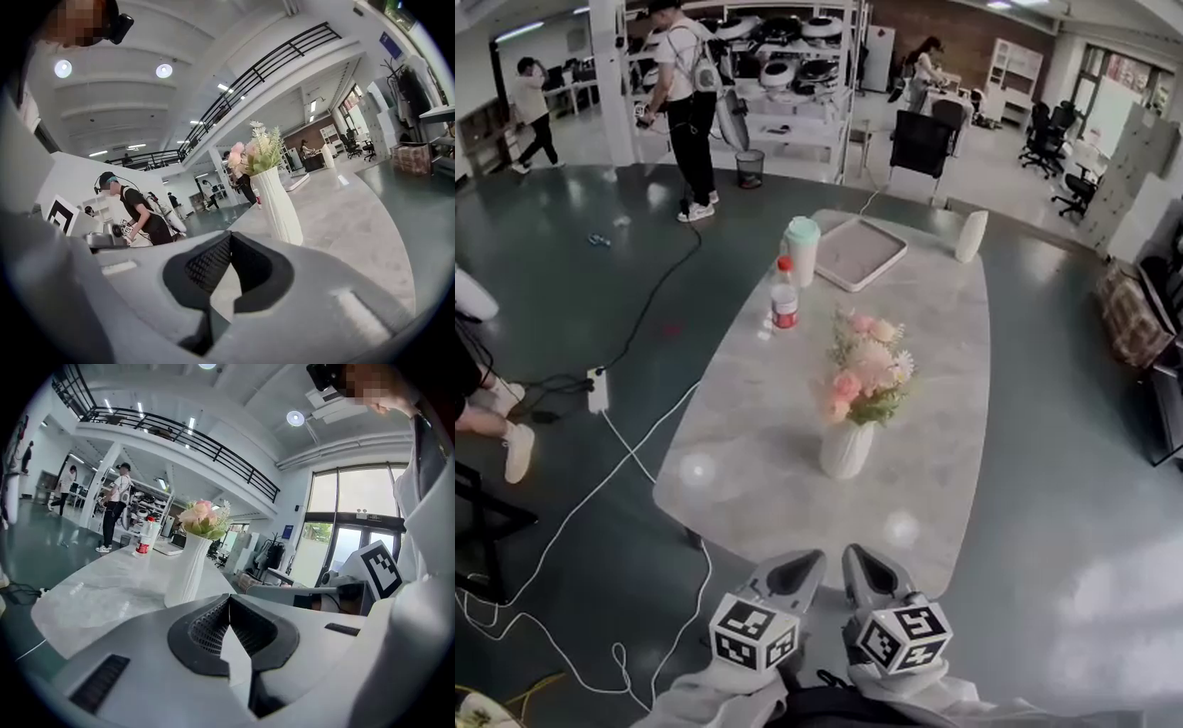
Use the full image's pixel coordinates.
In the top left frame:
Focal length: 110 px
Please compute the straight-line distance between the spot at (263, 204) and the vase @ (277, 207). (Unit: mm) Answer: Approx. 42 millimeters
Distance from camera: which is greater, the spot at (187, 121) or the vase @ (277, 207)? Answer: The spot at (187, 121)
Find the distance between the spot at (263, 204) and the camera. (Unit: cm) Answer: Approx. 28.2 centimeters
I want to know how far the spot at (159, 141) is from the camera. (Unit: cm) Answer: Approx. 607.2 centimeters
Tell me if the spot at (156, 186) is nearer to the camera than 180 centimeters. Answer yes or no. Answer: No
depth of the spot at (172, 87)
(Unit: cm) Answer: Approx. 354.3 centimeters
